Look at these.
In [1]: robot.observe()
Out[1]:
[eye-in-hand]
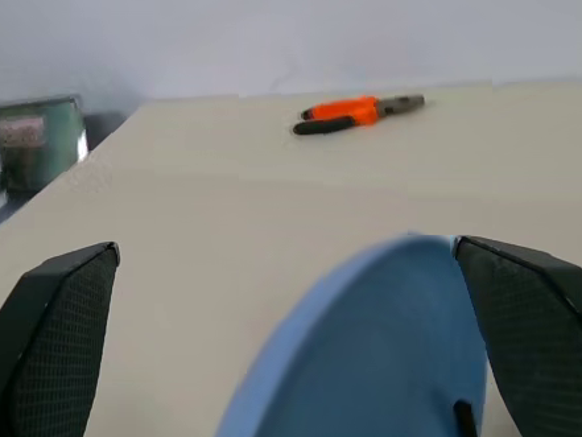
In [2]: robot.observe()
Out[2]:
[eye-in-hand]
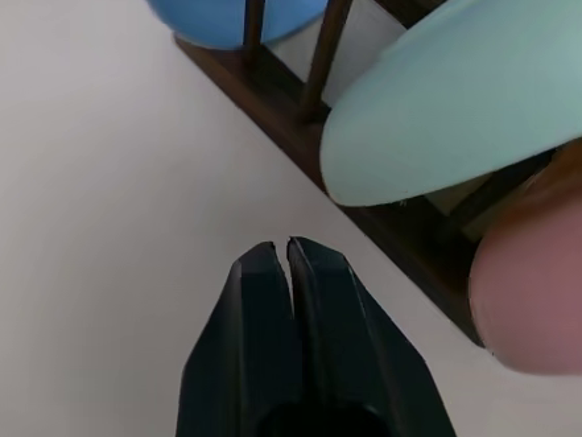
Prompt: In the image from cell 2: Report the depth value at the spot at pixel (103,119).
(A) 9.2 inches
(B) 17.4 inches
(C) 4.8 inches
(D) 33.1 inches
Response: (A) 9.2 inches

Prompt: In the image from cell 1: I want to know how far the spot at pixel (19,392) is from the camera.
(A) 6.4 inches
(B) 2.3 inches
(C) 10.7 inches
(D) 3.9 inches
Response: (B) 2.3 inches

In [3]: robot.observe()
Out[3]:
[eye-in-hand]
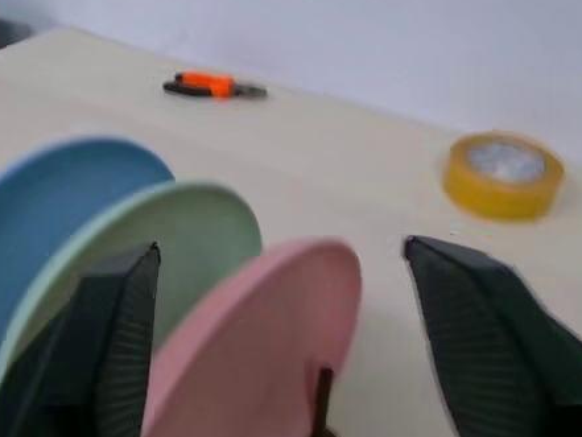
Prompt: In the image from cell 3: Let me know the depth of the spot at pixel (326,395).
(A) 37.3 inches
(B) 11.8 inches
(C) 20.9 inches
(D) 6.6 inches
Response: (B) 11.8 inches

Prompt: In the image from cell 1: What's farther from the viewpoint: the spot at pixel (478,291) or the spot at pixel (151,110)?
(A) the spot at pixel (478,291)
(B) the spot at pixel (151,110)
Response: (B) the spot at pixel (151,110)

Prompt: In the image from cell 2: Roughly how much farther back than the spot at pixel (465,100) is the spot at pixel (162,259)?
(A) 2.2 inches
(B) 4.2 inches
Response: (B) 4.2 inches

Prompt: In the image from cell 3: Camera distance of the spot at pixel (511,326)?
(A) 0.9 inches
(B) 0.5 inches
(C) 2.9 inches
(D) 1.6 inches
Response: (C) 2.9 inches

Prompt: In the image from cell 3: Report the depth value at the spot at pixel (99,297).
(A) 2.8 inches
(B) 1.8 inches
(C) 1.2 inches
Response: (A) 2.8 inches

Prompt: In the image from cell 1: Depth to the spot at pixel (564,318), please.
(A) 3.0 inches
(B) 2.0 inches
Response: (A) 3.0 inches

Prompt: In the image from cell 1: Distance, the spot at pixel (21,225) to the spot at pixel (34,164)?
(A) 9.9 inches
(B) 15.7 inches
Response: (B) 15.7 inches

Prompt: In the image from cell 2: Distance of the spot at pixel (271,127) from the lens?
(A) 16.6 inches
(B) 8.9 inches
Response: (B) 8.9 inches

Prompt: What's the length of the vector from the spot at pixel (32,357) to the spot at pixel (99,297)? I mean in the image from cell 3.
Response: 0.5 inches.

